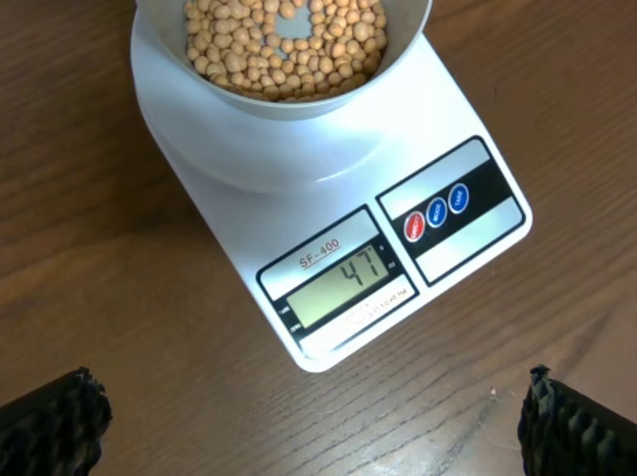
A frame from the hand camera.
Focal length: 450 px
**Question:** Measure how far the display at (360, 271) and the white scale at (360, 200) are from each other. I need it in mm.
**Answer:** 36 millimeters

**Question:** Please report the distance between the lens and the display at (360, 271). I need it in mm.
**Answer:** 228 millimeters

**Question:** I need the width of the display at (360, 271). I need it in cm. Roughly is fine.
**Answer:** 2 centimeters

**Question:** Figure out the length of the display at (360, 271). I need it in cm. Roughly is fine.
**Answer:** 5 centimeters

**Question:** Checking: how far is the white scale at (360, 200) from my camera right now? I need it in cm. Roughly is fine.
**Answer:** 23 centimeters

